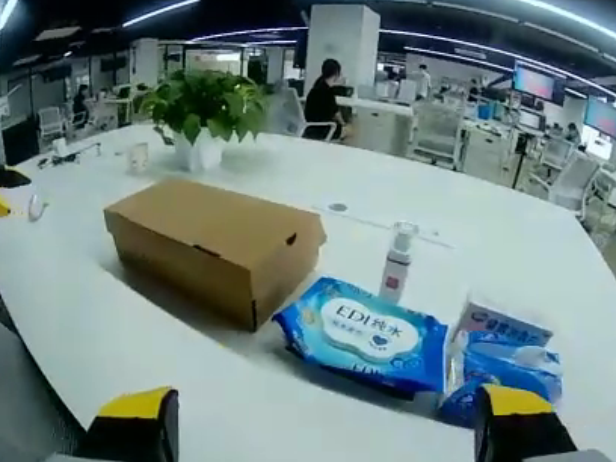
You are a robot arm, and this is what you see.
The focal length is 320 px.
1. Distance of the plant near (201, 113) from the lens (mm)?
761 mm
2. What is the distance between the camera and the smaller blue-and-white packet near (506, 360) (mm)?
245 mm
3. Which sits further from the lens, the white label near (361, 335) or the spot at (142, 218)?
the spot at (142, 218)
4. From this vantage point, how far off is the spot at (243, 41) (mm)?
5280 mm
5. what's the real distance the plant near (201, 113) to the spot at (514, 382)
Answer in mm.
841 mm
6. Give me the range from the camera to the small white spray bottle near (397, 267). Answer in mm.
355 mm
